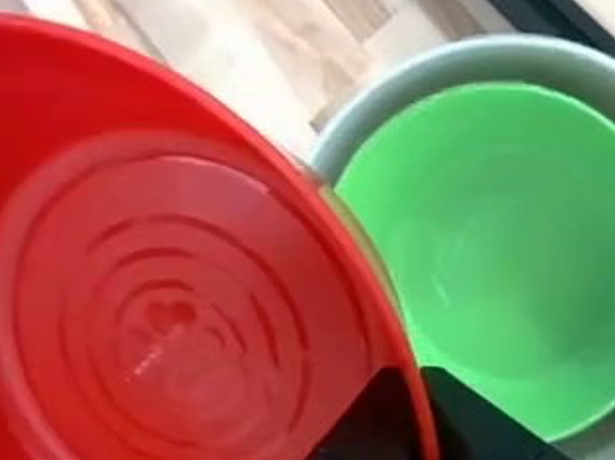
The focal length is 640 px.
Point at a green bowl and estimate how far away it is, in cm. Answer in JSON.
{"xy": [498, 190], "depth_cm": 25.0}
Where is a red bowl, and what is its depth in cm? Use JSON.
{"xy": [75, 328], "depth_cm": 14.0}
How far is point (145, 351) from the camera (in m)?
0.140
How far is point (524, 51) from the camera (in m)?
0.201
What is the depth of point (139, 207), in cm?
12.9
